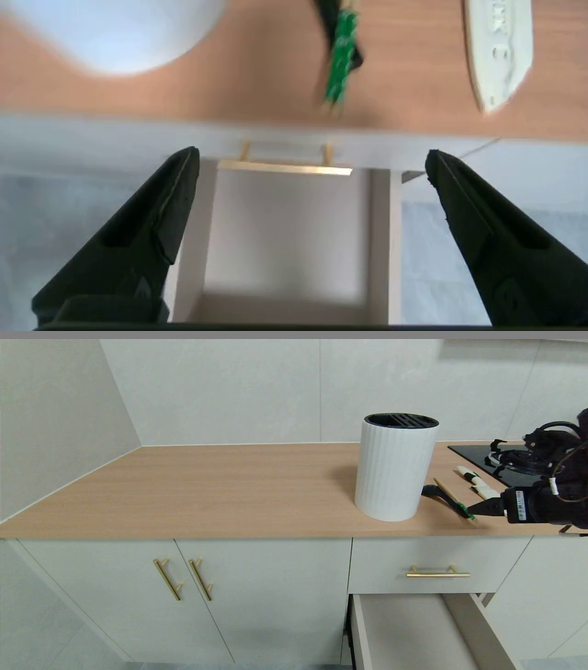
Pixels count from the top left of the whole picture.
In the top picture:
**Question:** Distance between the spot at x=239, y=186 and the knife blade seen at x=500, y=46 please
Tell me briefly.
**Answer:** Approximately 0.465 m.

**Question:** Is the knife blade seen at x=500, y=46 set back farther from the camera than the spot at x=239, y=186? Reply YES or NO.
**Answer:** NO

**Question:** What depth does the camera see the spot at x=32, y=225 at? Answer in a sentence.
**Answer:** It's 0.978 m away.

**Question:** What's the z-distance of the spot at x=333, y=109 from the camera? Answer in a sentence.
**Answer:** I'd say 0.220 m.

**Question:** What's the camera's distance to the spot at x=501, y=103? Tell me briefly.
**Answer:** Close to 0.214 m.

